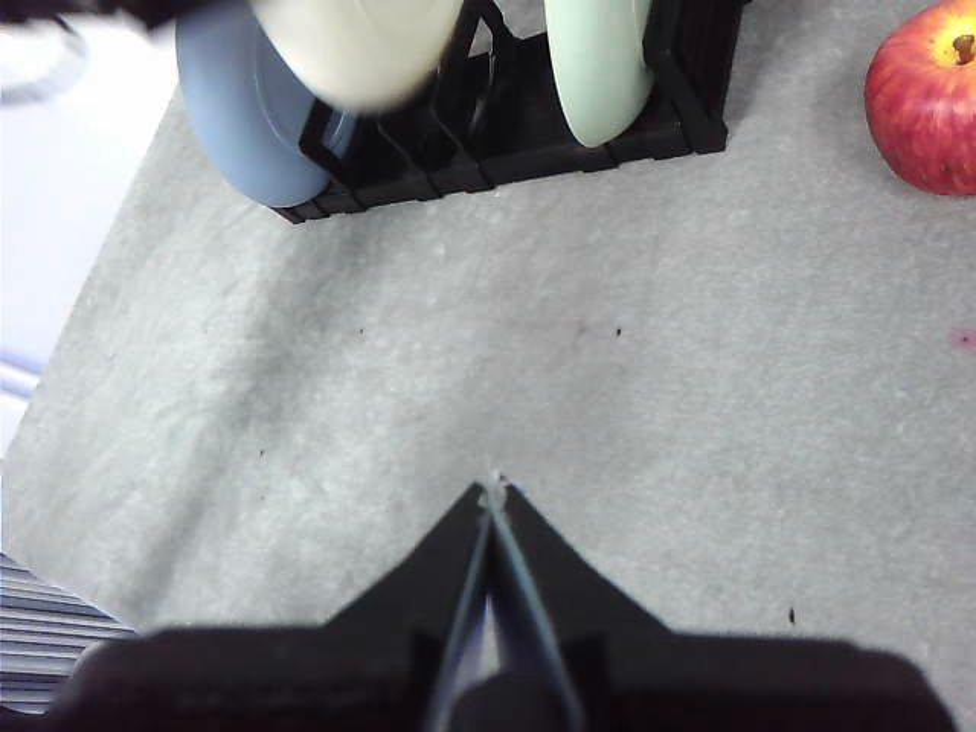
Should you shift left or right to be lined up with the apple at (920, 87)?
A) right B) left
A)
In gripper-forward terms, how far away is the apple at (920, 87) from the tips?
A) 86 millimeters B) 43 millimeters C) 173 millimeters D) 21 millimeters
C)
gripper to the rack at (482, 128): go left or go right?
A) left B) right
A)
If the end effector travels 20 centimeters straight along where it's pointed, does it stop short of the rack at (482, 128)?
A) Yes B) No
A)
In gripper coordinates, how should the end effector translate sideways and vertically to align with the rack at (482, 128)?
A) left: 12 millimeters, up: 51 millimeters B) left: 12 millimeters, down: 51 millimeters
A)
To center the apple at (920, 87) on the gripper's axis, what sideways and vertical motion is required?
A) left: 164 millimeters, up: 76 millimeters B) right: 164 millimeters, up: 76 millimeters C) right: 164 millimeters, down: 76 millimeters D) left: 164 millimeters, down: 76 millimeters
B)
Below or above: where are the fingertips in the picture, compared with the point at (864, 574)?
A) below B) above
B)
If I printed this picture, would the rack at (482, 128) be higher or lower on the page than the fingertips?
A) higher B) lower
A)
